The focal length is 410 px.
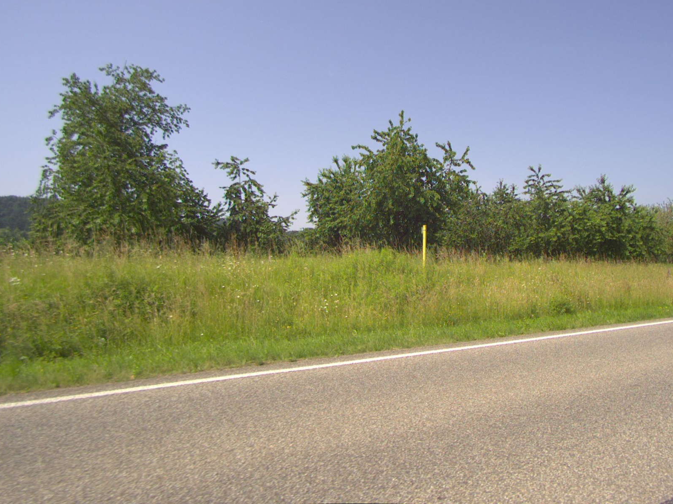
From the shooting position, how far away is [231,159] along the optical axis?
2649 centimetres

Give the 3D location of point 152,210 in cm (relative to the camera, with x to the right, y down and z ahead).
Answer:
(-720, -158, 1678)

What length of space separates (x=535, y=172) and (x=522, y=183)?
131 cm

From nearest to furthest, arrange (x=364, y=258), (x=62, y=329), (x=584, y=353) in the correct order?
1. (x=584, y=353)
2. (x=62, y=329)
3. (x=364, y=258)

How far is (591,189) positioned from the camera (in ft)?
107

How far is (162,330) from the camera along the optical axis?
7439 mm

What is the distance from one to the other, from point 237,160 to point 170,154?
8670 mm

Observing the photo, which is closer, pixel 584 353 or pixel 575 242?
pixel 584 353

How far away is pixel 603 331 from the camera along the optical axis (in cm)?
803

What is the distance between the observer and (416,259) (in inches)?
521

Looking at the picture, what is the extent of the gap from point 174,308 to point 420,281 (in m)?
6.53

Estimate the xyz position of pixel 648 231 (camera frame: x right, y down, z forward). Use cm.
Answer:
(3091, -196, 3929)

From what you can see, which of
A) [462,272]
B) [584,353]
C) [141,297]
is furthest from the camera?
[462,272]

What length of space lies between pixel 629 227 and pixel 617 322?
27341 millimetres

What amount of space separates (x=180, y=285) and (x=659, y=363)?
28.1ft

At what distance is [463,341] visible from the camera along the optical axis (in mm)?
7031

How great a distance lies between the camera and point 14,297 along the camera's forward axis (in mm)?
7022

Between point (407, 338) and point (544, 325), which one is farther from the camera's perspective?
point (544, 325)

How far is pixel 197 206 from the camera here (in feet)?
109

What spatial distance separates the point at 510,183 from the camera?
40.1 m

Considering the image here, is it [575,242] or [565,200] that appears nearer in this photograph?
[565,200]

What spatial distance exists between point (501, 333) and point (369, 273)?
3.93 meters

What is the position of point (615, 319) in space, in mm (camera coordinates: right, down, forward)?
(6727, 1576, 9618)
